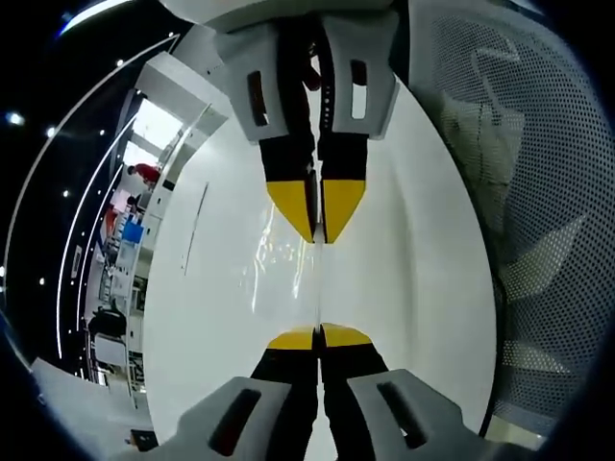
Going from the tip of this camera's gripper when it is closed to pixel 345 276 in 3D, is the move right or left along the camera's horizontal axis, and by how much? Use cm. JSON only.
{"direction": "right", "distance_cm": 3.5}

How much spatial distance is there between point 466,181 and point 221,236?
1.343 feet

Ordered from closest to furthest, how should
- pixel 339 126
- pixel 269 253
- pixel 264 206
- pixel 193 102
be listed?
pixel 339 126 → pixel 269 253 → pixel 264 206 → pixel 193 102

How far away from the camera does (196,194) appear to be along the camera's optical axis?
0.61m

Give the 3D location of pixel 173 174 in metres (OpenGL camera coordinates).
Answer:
(-2.313, 0.952, -2.706)

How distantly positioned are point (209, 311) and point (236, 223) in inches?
6.84

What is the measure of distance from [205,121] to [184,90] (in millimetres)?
1037

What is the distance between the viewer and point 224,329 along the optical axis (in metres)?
0.28

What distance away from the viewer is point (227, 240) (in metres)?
0.36

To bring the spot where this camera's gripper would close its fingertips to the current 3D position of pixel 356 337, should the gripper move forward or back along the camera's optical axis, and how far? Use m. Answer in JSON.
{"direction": "back", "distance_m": 0.041}

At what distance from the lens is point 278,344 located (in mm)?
79

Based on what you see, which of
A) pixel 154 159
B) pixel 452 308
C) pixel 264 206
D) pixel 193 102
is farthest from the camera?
pixel 154 159

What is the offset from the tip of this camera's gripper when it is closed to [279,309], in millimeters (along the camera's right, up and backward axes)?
(-38, -44, -108)

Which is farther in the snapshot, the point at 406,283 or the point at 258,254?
the point at 258,254

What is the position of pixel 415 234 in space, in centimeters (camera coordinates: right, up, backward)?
(9.5, -0.3, -17.2)

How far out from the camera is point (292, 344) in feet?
0.26

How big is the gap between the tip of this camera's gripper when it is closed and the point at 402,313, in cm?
8.7

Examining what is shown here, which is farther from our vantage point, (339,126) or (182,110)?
(182,110)

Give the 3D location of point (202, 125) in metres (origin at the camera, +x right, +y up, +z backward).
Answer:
(-2.251, 2.166, -3.289)

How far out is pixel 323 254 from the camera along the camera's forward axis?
22.5cm

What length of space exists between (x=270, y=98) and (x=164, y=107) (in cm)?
548.3

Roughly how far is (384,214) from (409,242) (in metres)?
0.04

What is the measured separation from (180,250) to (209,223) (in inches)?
7.68

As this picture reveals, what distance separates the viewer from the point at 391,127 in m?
0.23

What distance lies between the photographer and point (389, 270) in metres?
0.18

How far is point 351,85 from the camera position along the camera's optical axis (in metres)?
0.07

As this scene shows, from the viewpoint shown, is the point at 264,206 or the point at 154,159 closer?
the point at 264,206
